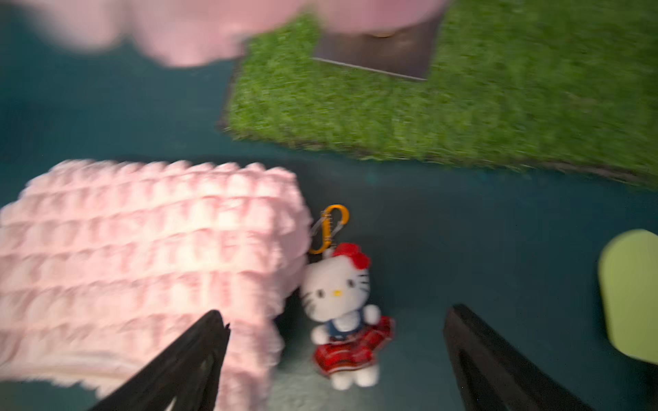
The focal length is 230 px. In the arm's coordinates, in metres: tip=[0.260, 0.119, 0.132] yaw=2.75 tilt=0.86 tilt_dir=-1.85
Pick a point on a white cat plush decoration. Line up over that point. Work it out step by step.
White cat plush decoration: pixel (338, 295)
Spot straight below the gripper: (345, 314)
Error right in the image ≈ -0.005 m
Error up in the image ≈ 0.012 m
Image right, in the arm's axes = (cos(yaw), sin(yaw)) = (cos(2.75), sin(2.75)) = (-0.924, 0.382)
Image up, in the arm's axes = (-sin(yaw), cos(yaw)) = (-0.382, -0.924)
Move = error right × image right + error up × image up = -0.005 × (-0.924, 0.382) + 0.012 × (-0.382, -0.924) = (0.000, -0.013) m
Goal = tip + move = (0.260, 0.119) + (0.000, -0.013) = (0.260, 0.106) m
Length of the move = √(0.000² + (-0.013)²) = 0.013 m
Lined up before the move (within 0.02 m)? 0.013 < 0.02, so yes
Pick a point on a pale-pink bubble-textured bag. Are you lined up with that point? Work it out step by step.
Pale-pink bubble-textured bag: pixel (142, 256)
Spot straight below the gripper: (345, 314)
Error right in the image ≈ -0.156 m
Error up in the image ≈ 0.037 m
Image right, in the arm's axes = (cos(yaw), sin(yaw)) = (cos(2.75), sin(2.75)) = (-0.924, 0.382)
Image up, in the arm's axes = (-sin(yaw), cos(yaw)) = (-0.382, -0.924)
Move = error right × image right + error up × image up = -0.156 × (-0.924, 0.382) + 0.037 × (-0.382, -0.924) = (0.130, -0.094) m
Goal = tip + move = (0.260, 0.119) + (0.130, -0.094) = (0.390, 0.025) m
Length of the move = √(0.130² + (-0.094)²) = 0.160 m
Lined up (within 0.02 m)? 0.160 ≥ 0.02, so no
